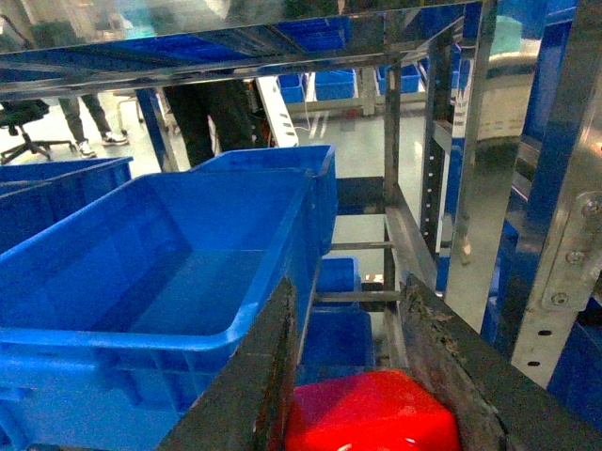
The spot at (414, 411) vs the spot at (527, 54): is the first one nearer the camera?
yes
The small glossy red plastic block at (372, 413) — depth (inches)? Reply in plain English.
The small glossy red plastic block at (372, 413) has a depth from the camera of 2.9 in.
Okay, the spot at (539, 200) versus the spot at (58, 373): which one's closer to the camera? Reply in plain English.
Comparing how far the spot at (539, 200) and the spot at (58, 373) are from the camera, the nearer is the spot at (58, 373).
Range to the spot at (416, 367) (inches)? Reply in plain English.
Relative to the camera, the spot at (416, 367) sits at a depth of 3.5 in.
Range to the spot at (382, 398) (inches)? Reply in plain English.
From the lens, the spot at (382, 398) is about 3.1 in away.
